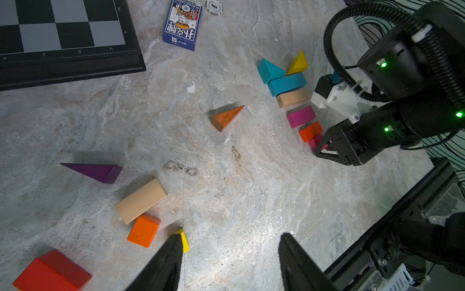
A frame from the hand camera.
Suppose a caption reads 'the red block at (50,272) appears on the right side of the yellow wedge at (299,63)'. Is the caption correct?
no
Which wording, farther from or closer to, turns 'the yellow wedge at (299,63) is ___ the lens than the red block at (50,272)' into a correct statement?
farther from
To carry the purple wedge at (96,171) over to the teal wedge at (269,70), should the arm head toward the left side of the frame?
no
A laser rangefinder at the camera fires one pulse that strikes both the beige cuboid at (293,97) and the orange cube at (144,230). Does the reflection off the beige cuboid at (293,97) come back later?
yes
